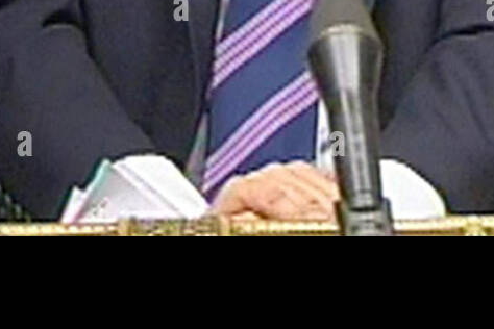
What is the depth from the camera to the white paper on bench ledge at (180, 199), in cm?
487.1
